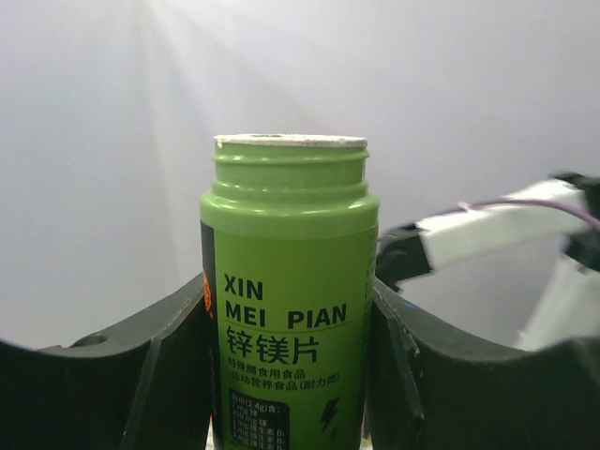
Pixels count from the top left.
1. Calculate the distance from pixel (292, 247) to pixel (575, 151). (Unit: cm) Answer in JSON.
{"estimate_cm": 76.6}
2. Where along the depth axis is pixel (264, 194), counting from the camera? (Unit: cm) Answer in JSON.
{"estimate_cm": 8.2}
3. Estimate how far from the lens pixel (51, 18) is. (Unit: cm) Answer in JSON.
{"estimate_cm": 64.3}
4. what is distance of pixel (117, 279) to the camera
(Unit: cm) Answer in JSON.
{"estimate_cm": 82.5}
5. I'm checking: pixel (575, 151) further than 36 cm from the camera? Answer in JSON.
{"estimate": true}
6. Distance to pixel (15, 142) exceeds distance to pixel (292, 247) by how much? (Unit: cm) Answer in JSON.
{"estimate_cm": 54.0}
